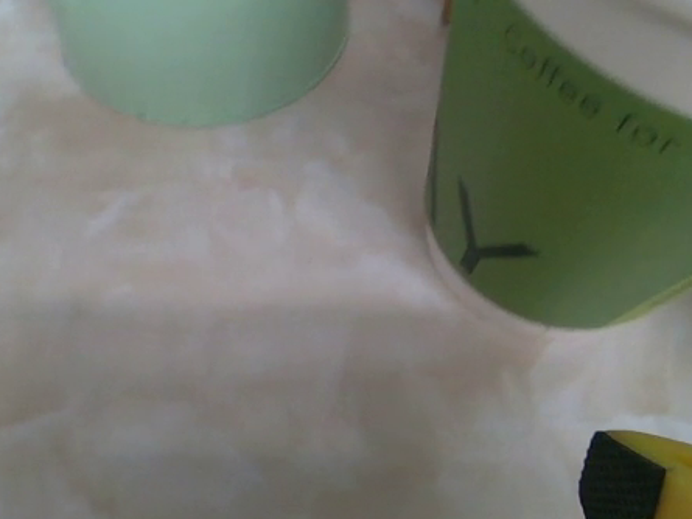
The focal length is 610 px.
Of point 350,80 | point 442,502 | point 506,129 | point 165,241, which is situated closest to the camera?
point 506,129

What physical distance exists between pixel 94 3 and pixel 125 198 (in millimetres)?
55

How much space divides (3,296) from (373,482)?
4.31 inches

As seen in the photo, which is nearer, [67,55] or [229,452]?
[229,452]

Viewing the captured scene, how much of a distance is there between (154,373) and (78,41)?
0.101 meters

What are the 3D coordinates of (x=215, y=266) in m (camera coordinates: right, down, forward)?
(-0.037, 0.002, 0.169)

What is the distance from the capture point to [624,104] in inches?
3.32

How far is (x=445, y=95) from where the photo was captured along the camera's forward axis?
0.127 metres

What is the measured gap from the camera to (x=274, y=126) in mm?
194

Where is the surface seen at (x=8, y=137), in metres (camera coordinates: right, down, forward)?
(-0.108, -0.039, 0.184)

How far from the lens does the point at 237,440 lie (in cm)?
14.7

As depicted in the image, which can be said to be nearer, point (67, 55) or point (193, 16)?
point (193, 16)

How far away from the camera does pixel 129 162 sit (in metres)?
0.183

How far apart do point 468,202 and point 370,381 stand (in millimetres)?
53

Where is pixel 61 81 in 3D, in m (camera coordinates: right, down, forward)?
(-0.097, -0.061, 0.197)

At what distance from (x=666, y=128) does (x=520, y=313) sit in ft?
0.256

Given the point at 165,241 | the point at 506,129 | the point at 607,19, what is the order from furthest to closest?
the point at 165,241, the point at 506,129, the point at 607,19

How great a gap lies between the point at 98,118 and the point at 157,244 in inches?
2.10

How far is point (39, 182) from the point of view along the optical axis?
0.581 feet

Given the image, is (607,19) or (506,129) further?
(506,129)

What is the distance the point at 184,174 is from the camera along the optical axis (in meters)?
0.182

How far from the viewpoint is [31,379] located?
150mm

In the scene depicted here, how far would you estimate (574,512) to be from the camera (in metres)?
0.147
